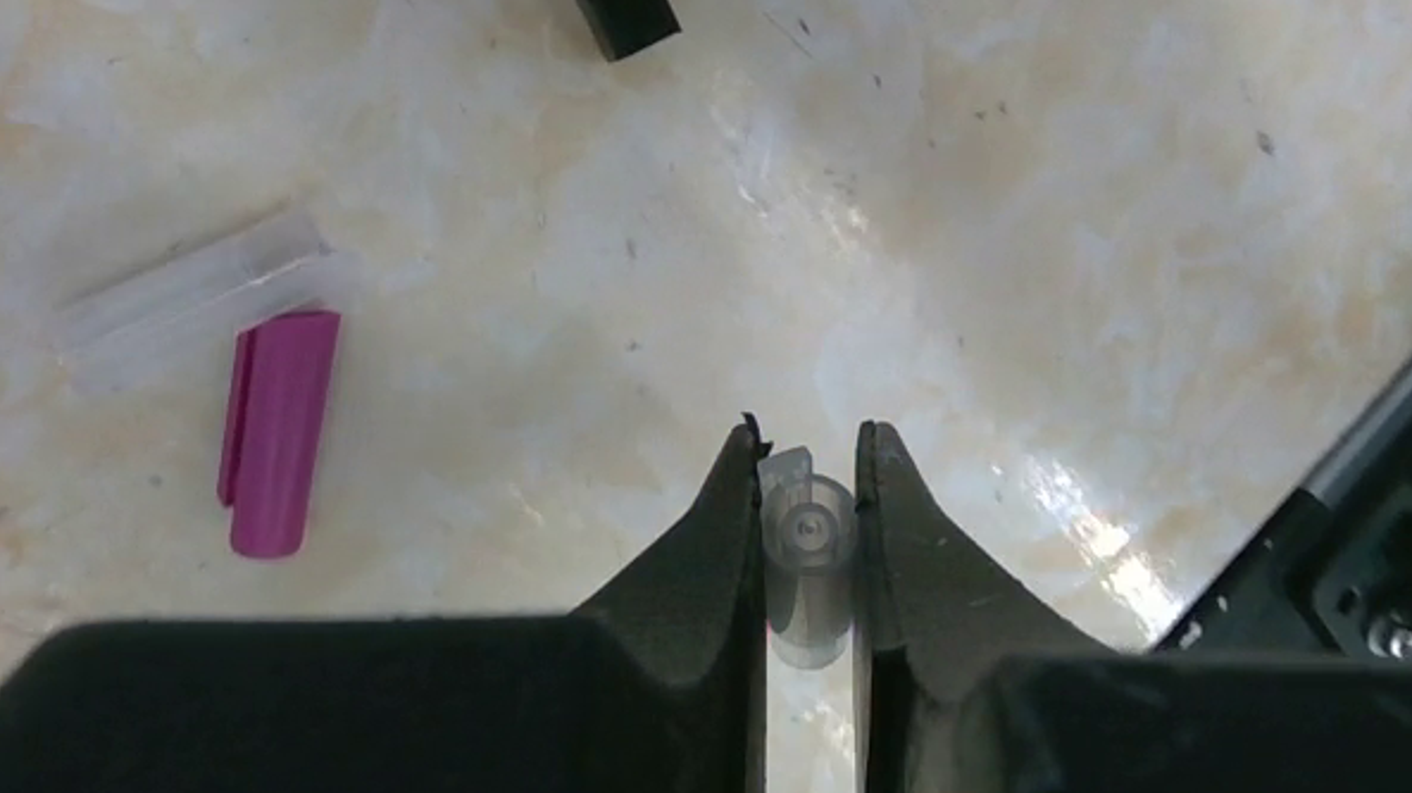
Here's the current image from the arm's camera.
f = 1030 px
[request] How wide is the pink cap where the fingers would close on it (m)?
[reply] 0.015 meters.
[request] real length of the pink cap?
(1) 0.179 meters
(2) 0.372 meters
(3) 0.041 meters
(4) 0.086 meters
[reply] 3
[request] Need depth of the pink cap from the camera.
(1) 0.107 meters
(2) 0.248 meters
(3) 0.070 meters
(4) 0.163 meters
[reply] 4
